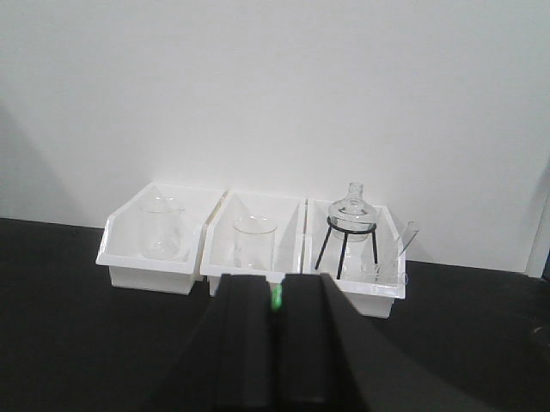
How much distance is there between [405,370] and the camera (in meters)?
0.07

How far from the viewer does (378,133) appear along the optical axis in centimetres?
78.1

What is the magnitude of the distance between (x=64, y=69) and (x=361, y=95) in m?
0.55

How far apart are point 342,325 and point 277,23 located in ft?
2.36

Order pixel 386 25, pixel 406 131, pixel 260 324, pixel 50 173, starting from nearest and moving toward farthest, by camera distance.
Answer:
pixel 260 324
pixel 386 25
pixel 406 131
pixel 50 173

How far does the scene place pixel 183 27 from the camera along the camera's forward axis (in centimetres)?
75.0

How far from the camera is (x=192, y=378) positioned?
0.08 meters

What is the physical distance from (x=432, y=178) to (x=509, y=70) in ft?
0.72

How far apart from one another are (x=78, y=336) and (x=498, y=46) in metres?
0.79

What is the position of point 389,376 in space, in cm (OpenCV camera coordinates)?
(1.9, 3.1, 7.2)

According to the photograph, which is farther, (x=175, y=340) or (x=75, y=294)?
(x=75, y=294)

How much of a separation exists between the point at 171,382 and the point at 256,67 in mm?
733

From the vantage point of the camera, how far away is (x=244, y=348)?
0.279 feet

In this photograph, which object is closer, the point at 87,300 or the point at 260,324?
the point at 260,324

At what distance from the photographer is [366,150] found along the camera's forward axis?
79.4 centimetres

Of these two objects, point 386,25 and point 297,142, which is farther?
point 297,142

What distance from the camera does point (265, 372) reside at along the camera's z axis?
0.259ft

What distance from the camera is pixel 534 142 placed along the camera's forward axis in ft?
2.50

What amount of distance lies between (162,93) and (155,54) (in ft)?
0.22

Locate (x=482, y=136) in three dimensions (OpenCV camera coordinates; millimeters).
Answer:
(373, -99, 766)

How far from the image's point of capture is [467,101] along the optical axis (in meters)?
0.75

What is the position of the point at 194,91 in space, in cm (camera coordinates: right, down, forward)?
(-14.6, -18.6, 78.6)

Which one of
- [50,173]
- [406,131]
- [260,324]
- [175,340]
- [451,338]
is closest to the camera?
[260,324]
